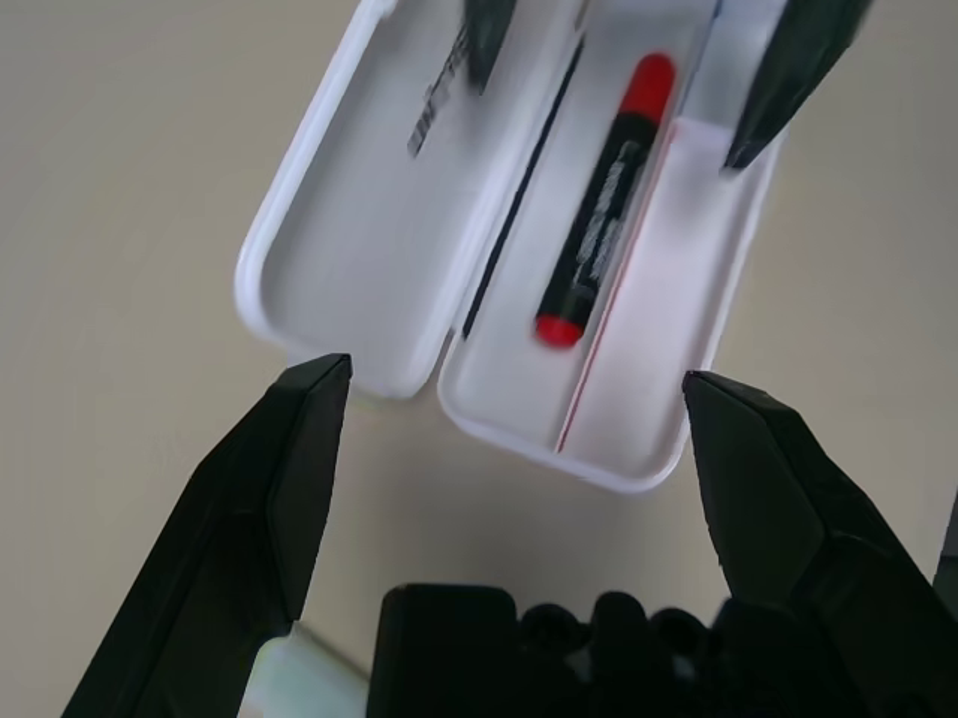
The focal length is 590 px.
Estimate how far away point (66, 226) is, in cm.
28.1
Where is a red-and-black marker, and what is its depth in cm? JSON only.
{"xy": [566, 305], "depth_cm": 20.7}
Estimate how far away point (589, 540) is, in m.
0.198
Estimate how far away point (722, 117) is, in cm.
22.7
